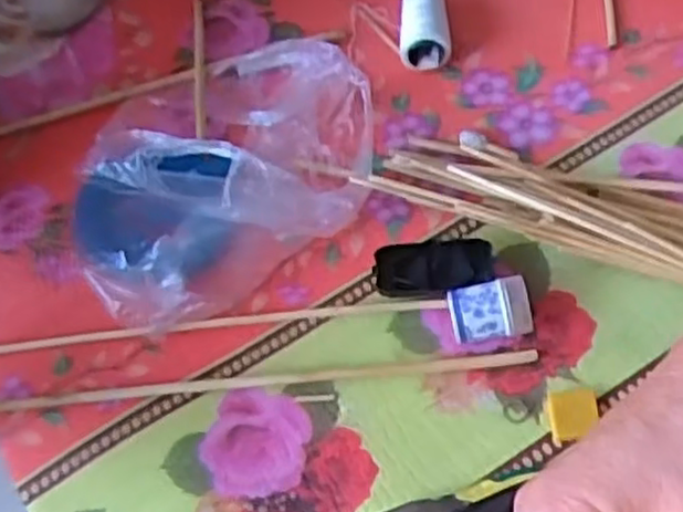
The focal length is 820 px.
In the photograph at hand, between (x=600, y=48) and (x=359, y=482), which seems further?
(x=600, y=48)

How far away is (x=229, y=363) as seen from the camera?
74.4cm

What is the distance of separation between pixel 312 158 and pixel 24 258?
0.302 metres

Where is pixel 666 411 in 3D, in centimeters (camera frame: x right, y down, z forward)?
(8.9, 4.2, 22.0)

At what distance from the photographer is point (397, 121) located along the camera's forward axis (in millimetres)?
869

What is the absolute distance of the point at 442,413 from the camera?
2.312 feet

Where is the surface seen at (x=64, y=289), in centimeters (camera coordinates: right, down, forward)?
(-26.6, 3.2, 79.1)

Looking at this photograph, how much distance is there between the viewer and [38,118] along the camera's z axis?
888 millimetres

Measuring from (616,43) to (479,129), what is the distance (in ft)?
0.644

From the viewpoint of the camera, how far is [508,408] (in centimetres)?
70.1

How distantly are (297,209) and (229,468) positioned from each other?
0.233m

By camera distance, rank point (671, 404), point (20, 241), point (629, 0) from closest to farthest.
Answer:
point (671, 404) → point (20, 241) → point (629, 0)

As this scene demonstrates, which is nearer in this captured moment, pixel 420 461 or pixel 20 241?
pixel 420 461

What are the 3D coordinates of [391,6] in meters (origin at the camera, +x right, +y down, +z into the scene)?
(0.056, -0.280, 0.924)

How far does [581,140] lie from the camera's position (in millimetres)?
834

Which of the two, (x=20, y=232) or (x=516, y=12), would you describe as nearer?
(x=20, y=232)

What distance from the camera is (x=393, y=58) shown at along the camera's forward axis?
2.915ft

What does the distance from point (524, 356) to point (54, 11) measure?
662mm

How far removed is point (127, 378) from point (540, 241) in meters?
0.398

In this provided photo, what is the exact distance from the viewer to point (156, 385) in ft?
2.398

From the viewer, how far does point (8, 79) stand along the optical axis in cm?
93.7

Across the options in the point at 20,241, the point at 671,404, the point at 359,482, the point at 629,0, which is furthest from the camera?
the point at 629,0

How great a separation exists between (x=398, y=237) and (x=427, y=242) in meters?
0.030
